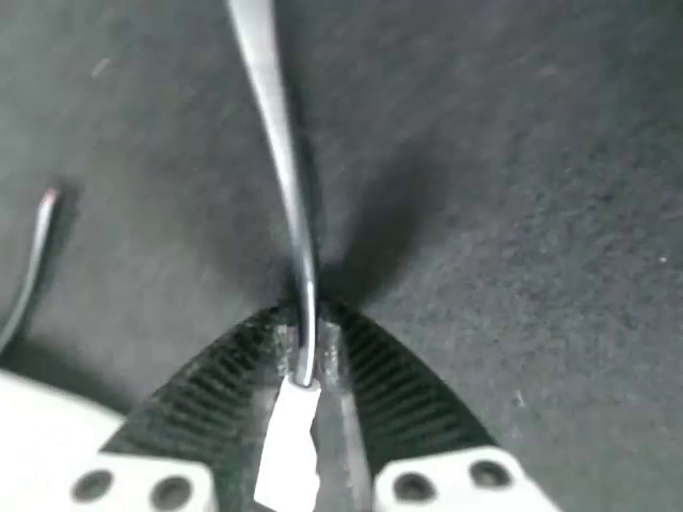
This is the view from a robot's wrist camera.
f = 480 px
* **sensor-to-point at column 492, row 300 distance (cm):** 11.6
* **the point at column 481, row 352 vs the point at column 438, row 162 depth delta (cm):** 2.6
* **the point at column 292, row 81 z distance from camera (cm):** 9.0
